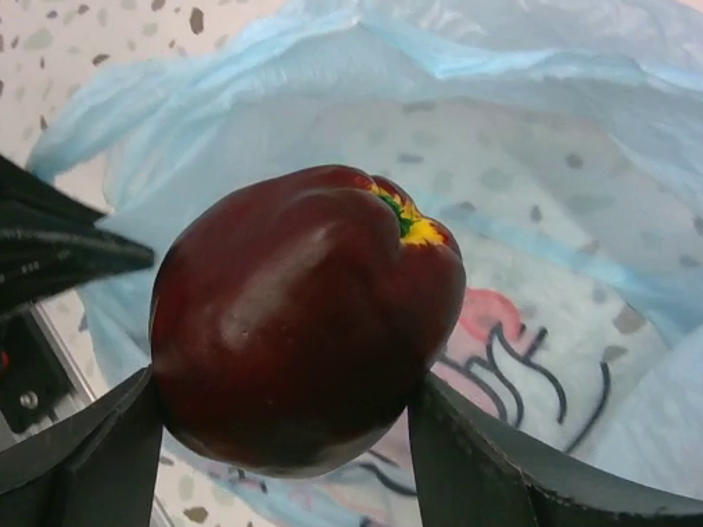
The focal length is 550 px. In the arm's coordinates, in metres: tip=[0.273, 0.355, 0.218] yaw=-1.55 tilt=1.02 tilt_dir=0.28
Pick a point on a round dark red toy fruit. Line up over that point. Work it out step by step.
Round dark red toy fruit: at (304, 314)
Where the gripper would land: (287, 380)
Error right in the picture ~ 0.017 m
Error up in the picture ~ 0.015 m
Picture right, in the arm's axes = (cos(yaw), sin(yaw)) = (cos(-1.55), sin(-1.55)) = (0.021, -1.000)
Picture up, in the arm's axes = (-sin(yaw), cos(yaw)) = (1.000, 0.021)
Move = error right * picture right + error up * picture up = 0.017 * (0.021, -1.000) + 0.015 * (1.000, 0.021) = (0.015, -0.017) m
New position = tip + move = (0.273, 0.355) + (0.015, -0.017) = (0.288, 0.338) m
Length of the move = sqrt(0.015**2 + (-0.017)**2) = 0.023 m
Lined up before the move (within 0.02 m)? 0.023 >= 0.02, so no
